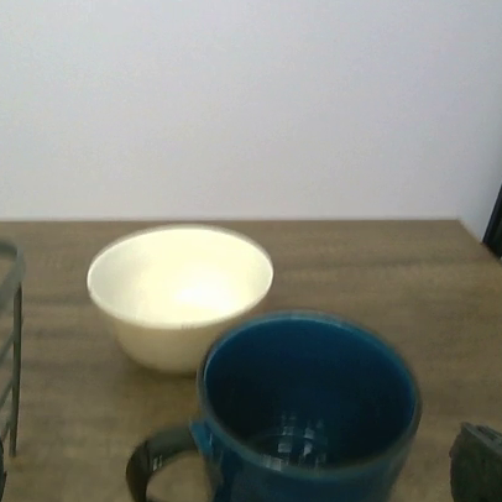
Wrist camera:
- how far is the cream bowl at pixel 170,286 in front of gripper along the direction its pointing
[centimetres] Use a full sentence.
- Looking down the gripper's axis, the fingertips are behind the cream bowl at pixel 170,286 by 25.1cm.
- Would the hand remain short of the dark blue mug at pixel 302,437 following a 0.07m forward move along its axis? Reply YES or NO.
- YES
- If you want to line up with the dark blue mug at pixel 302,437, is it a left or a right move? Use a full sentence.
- Horizontally, the dark blue mug at pixel 302,437 is offset from the gripper to the right.
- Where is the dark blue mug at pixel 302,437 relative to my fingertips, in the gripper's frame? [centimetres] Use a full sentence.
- The hand-frame displacement from the fingertips to the dark blue mug at pixel 302,437 is 4.2cm right, 11.8cm down and 13.1cm forward.
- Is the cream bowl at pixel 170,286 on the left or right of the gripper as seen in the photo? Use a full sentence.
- Aligning the TCP with the cream bowl at pixel 170,286 requires a shift to the left.
